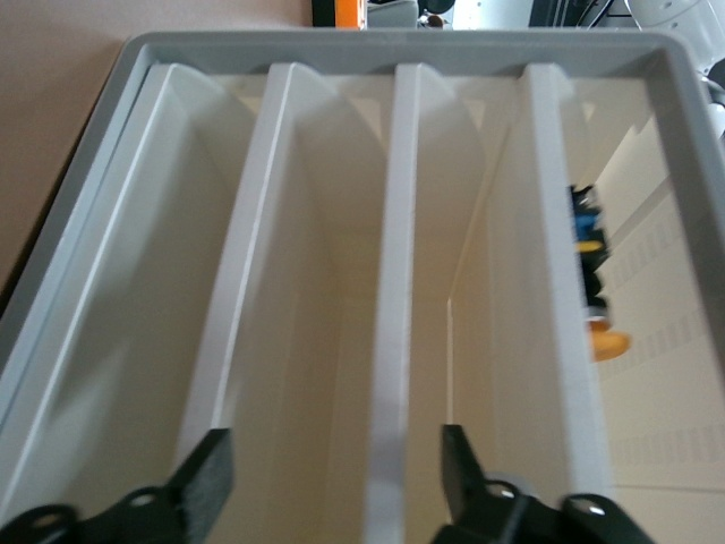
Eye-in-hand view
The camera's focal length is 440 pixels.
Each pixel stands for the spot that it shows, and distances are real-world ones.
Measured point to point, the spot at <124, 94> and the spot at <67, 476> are 0.179 m apart.
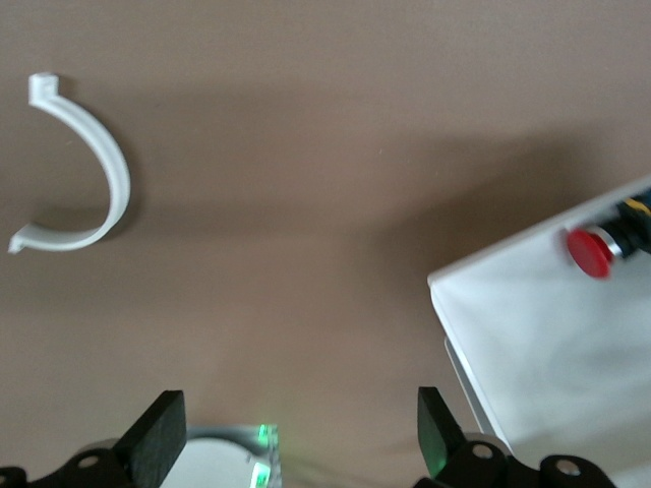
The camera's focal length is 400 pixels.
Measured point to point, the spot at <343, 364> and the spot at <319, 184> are 0.264 m apart.
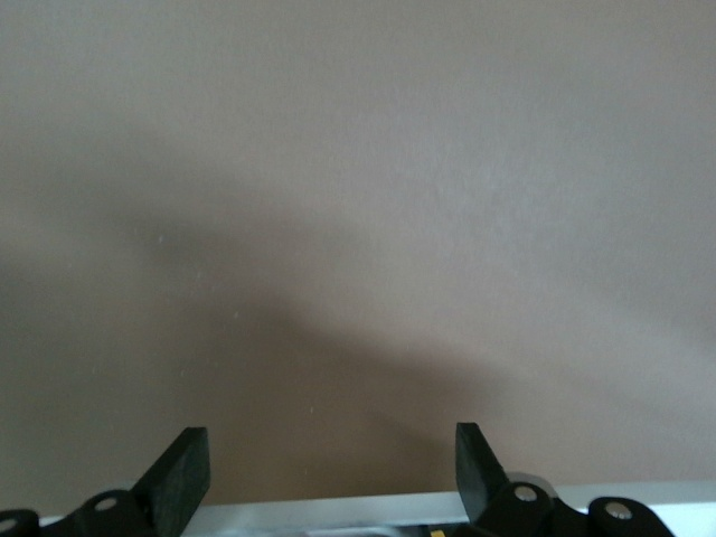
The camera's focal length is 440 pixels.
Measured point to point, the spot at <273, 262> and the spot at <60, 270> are 0.129 m apart.
